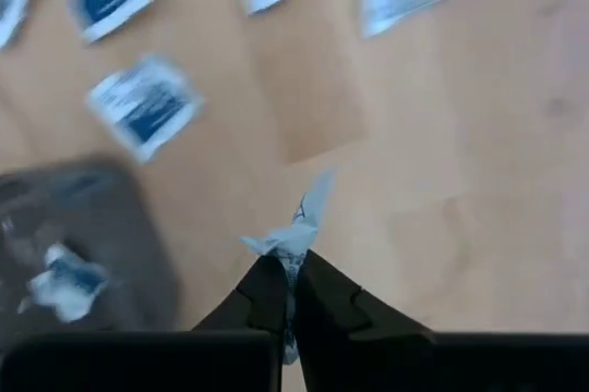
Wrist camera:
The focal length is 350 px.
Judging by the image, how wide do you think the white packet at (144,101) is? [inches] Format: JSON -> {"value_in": 2.1}
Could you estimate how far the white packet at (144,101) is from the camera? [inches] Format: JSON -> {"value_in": 7.8}
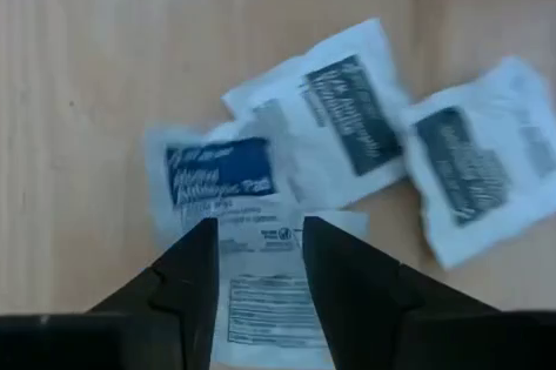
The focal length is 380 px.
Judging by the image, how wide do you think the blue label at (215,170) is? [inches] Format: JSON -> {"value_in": 0.7}
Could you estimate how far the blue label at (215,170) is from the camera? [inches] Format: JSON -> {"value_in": 4.6}
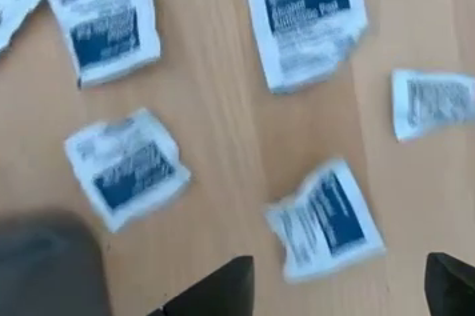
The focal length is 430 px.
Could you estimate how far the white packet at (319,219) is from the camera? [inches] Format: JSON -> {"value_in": 7.9}
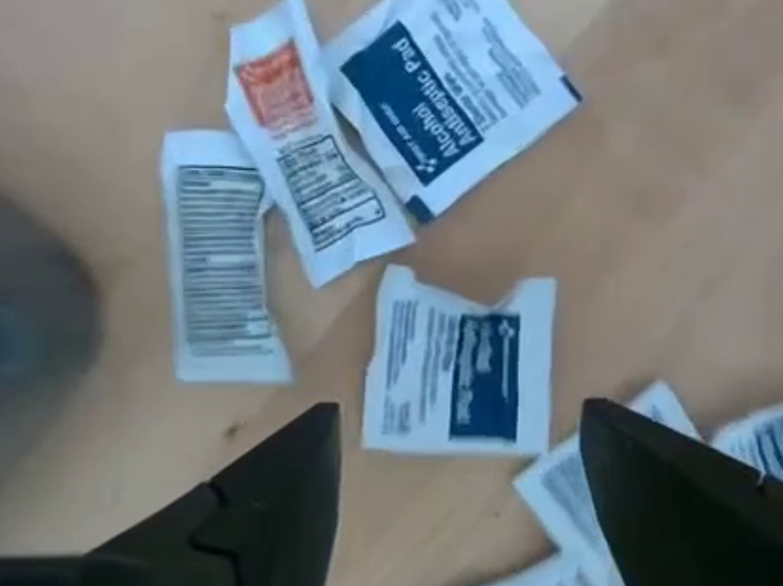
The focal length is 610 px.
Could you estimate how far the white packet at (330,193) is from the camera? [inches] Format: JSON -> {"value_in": 5.9}
